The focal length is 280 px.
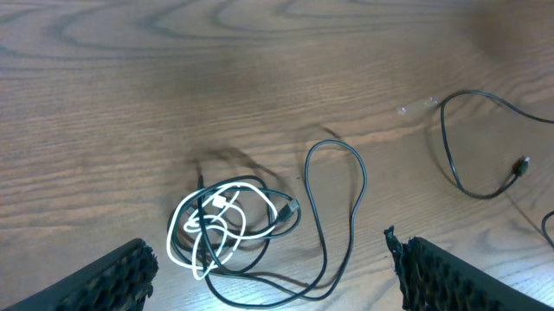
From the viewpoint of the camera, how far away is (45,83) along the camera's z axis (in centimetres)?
34.3

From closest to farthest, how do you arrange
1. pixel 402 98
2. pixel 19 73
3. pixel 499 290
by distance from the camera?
pixel 499 290 < pixel 19 73 < pixel 402 98

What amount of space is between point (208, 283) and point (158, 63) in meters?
0.290

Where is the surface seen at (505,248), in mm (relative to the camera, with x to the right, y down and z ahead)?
(369, 151, 452)

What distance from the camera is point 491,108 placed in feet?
1.652

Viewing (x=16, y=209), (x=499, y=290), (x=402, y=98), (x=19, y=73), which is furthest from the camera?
(x=402, y=98)

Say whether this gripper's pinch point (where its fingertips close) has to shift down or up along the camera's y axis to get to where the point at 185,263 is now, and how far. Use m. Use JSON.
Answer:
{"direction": "down", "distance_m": 0.095}

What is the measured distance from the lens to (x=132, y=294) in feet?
0.272

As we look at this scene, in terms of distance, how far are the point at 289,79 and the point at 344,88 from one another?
9.0cm

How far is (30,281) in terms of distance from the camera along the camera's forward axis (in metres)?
0.302

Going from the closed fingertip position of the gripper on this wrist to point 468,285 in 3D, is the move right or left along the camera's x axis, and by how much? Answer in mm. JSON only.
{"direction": "right", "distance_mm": 46}

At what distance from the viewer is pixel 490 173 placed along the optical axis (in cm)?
47.4

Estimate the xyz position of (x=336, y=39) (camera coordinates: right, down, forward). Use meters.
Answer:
(0.093, -0.190, 0.456)

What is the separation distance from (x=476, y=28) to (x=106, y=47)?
2.100 ft

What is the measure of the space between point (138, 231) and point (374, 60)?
0.431m

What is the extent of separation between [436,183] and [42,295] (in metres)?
0.491

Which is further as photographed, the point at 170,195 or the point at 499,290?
the point at 170,195

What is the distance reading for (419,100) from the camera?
1.542ft

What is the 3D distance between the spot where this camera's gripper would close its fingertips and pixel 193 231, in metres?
0.264

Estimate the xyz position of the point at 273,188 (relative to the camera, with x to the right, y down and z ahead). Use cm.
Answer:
(-0.8, 4.5, 38.3)

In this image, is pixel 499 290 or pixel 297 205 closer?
pixel 499 290

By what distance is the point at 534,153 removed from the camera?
50.6cm

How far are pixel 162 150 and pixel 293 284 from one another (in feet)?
0.796

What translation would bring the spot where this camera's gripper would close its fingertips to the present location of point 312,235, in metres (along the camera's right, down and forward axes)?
(0.046, 0.075, 0.288)

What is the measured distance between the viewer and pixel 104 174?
1.112 feet

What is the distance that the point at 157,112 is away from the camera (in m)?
0.368

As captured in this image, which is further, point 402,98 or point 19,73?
point 402,98
